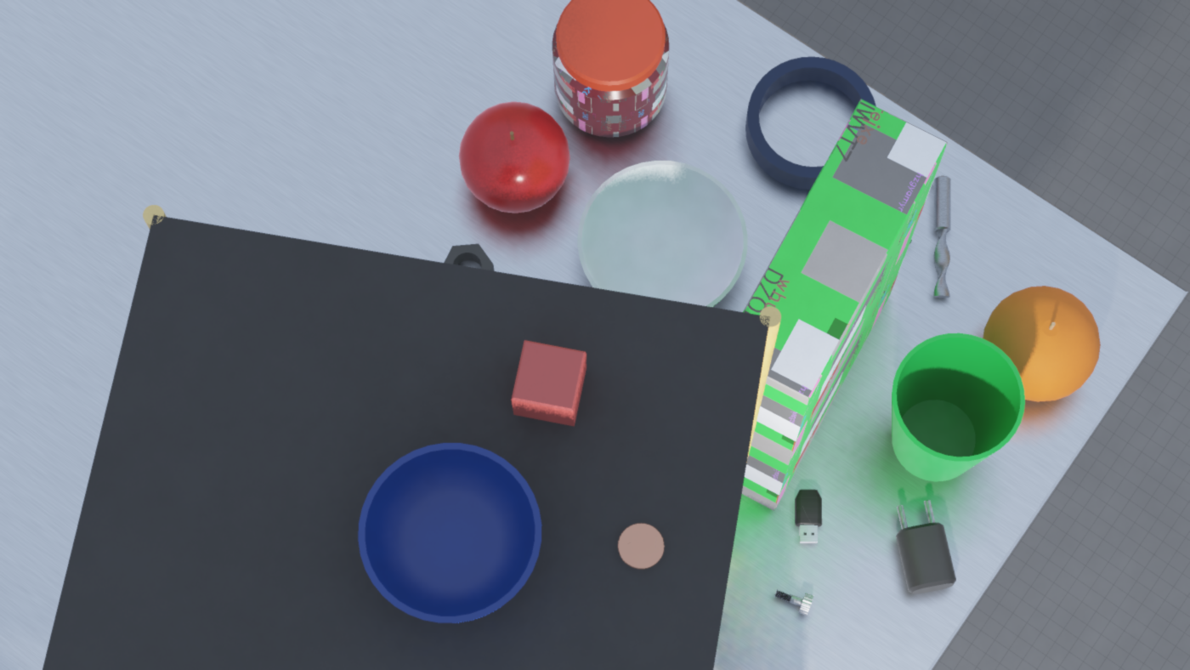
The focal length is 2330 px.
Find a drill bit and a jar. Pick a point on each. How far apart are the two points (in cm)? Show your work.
Drill bit: pixel (942, 231), depth ≈ 164.4 cm
Jar: pixel (610, 65), depth ≈ 159.1 cm
Difference across the image ≈ 26.0 cm
Depth difference = 164.4 - 159.1 = 5.3 cm
Straight-line distance = sqrt(difference across the image^2 + depth difference^2) = sqrt(26.0^2 + 5.3^2) = 26.5 cm
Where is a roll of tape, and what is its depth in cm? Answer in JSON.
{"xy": [781, 79], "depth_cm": 167.2}
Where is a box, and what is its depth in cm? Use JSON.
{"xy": [835, 282], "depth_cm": 133.6}
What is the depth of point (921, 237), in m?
1.654
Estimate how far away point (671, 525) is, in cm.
107.3
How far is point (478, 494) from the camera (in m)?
1.071
